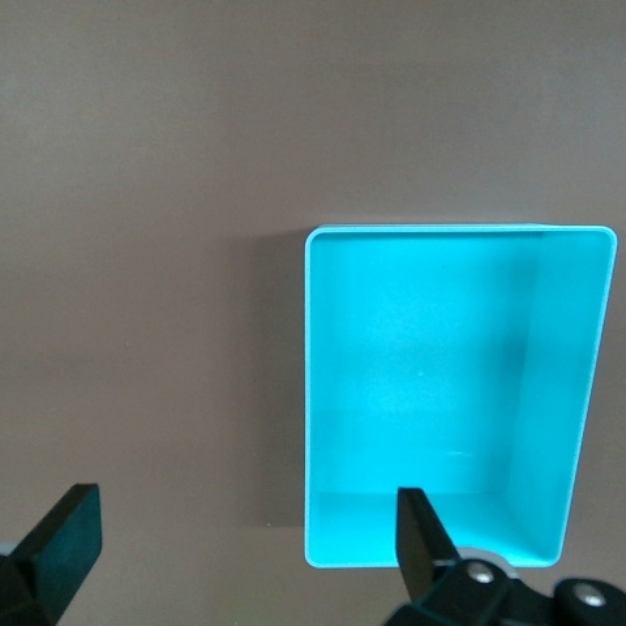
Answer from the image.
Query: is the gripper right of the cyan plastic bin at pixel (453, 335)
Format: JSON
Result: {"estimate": false}
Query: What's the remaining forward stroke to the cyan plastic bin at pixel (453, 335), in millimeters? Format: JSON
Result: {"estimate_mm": 353}
